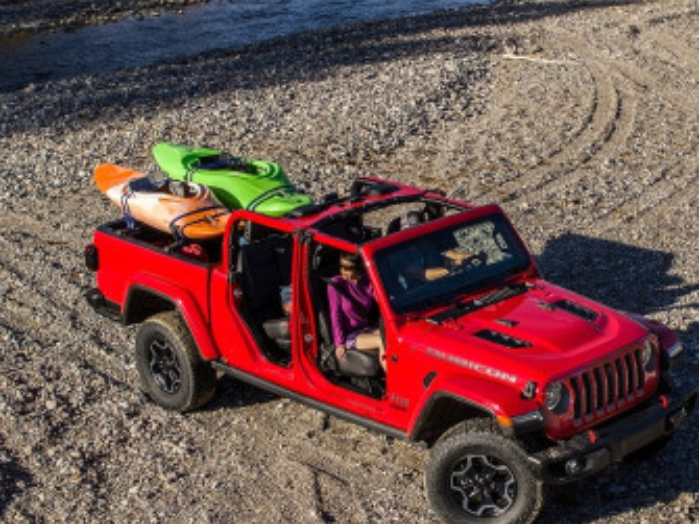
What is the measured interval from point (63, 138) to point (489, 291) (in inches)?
452

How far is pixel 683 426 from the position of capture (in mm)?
9594

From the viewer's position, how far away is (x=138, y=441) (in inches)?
395

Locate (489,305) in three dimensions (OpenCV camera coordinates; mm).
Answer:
(1011, 318, 8772)

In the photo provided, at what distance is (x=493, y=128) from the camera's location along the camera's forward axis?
17.9 m

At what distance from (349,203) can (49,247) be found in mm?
5747

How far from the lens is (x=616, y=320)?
856 centimetres

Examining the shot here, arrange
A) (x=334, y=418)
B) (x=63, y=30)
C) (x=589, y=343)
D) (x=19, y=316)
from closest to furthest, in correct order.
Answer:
(x=589, y=343)
(x=334, y=418)
(x=19, y=316)
(x=63, y=30)

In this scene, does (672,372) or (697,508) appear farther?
(672,372)

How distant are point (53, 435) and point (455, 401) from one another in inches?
146

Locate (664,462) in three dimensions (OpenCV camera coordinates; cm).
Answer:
(238, 152, 907)

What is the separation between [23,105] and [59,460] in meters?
12.5

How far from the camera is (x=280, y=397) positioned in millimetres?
9983

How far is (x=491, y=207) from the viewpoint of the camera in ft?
31.0

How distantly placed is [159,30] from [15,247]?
14.5 meters

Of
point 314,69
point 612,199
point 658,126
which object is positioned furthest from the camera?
point 314,69

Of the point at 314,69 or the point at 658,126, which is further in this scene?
the point at 314,69

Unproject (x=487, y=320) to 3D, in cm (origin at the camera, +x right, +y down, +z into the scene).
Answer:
(97, 41, 850)

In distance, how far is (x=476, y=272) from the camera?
29.8ft

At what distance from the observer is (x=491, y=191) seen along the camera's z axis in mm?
15329

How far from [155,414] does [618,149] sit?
8741 mm

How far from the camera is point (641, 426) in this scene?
807 centimetres
